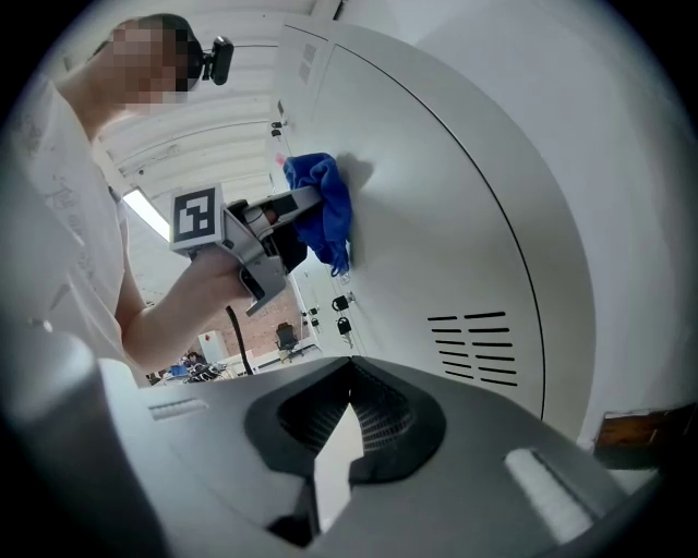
line length the door seen at column 437, row 219 to the cloth seen at column 327, row 207 (inches): 5.2
pixel column 307, row 187 camera distance (inches): 7.1
the cloth seen at column 327, row 207 z distance from camera (inches): 7.4
the door seen at column 437, row 219 distance from viewpoint (inches): 3.9
